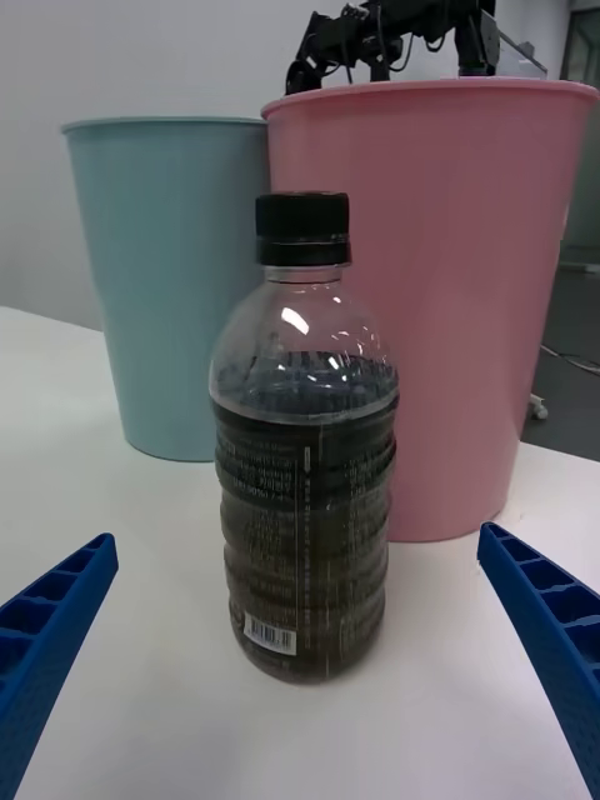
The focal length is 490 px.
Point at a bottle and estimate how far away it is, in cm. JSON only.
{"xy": [305, 401], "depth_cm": 14.9}
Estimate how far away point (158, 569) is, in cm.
25.9
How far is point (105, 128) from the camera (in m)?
0.271
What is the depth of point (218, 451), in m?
0.175
